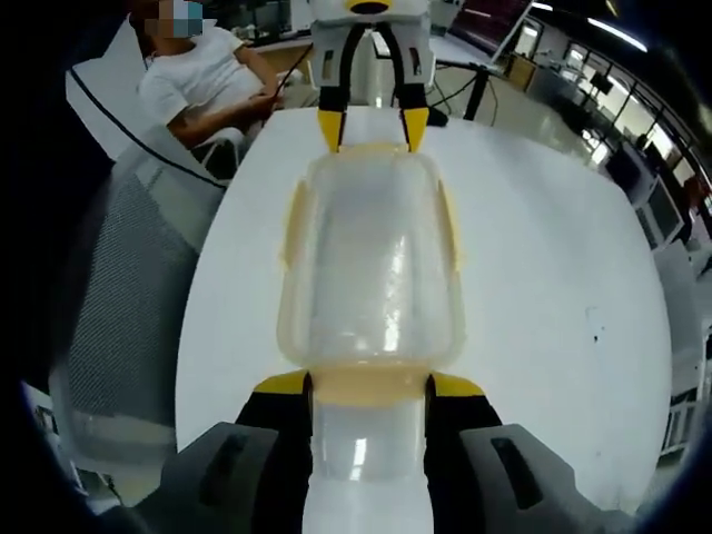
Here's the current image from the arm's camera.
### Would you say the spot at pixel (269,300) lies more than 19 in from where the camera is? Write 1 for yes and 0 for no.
0

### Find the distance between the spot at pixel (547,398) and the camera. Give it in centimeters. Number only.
19.1

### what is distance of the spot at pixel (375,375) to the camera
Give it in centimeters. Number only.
11.7

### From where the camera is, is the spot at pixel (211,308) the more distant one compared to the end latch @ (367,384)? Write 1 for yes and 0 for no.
1

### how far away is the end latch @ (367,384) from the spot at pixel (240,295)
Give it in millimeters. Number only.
192

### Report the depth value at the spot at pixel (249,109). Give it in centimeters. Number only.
53.0

